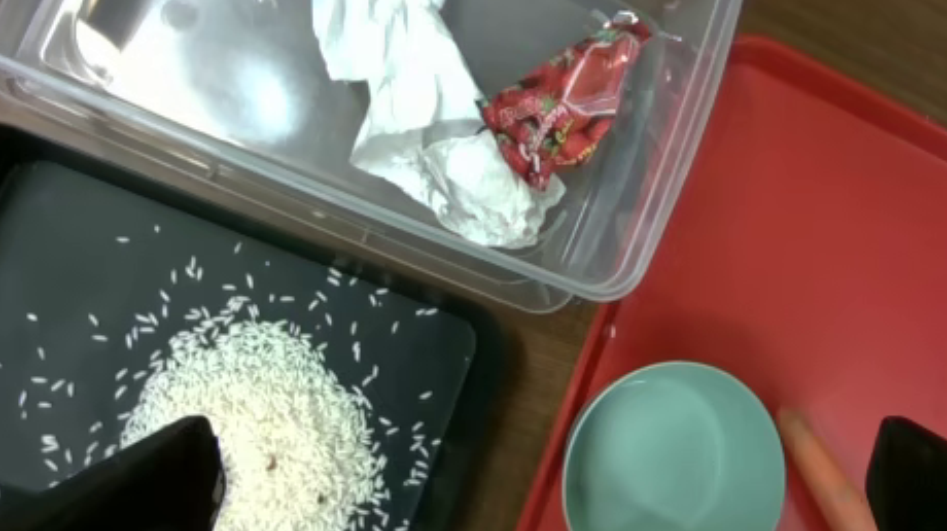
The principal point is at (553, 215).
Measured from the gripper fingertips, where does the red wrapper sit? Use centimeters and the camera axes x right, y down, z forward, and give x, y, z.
[-0.1, -8.6, 26.1]
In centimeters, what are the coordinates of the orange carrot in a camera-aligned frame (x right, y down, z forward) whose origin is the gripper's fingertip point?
[16.4, 12.7, 27.7]
